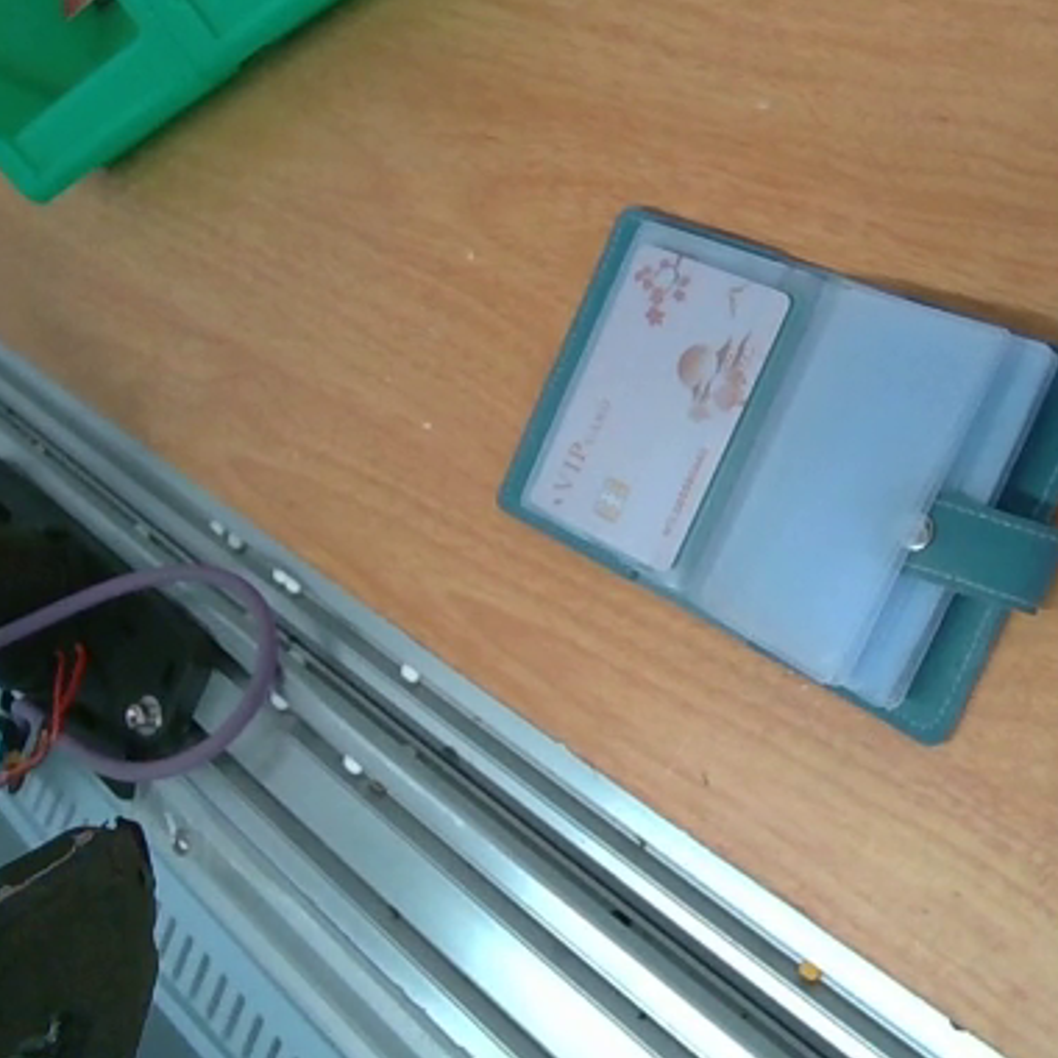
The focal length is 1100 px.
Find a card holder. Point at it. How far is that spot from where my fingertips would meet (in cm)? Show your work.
Where the fingertips would meet: at (653, 887), depth ≈ 9.5 cm
Card holder: at (750, 438), depth ≈ 29.8 cm
Ahead = object depth − fingertip depth = 29.8 − 9.5 = 20.3 cm
Right of the fingertips ≈ 2.8 cm
Down from the fingertips ≈ -5.0 cm
Distance = √(ahead² + right² + down²) = √(20.3² + 2.8² + (-5.0)²) = 21.1 cm
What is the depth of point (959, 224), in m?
0.291
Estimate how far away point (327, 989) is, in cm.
35.5
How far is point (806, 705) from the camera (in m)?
0.291
